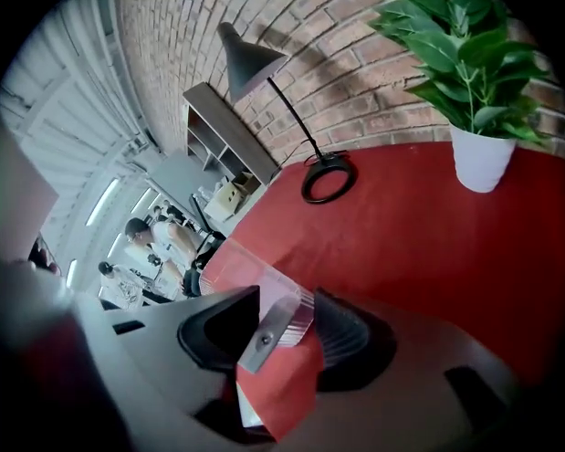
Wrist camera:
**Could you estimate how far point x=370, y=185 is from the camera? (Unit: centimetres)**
25.4 centimetres.

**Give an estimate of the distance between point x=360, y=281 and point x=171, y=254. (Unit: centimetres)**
148.5 centimetres.

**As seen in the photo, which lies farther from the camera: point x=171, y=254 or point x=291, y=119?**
Point x=171, y=254.

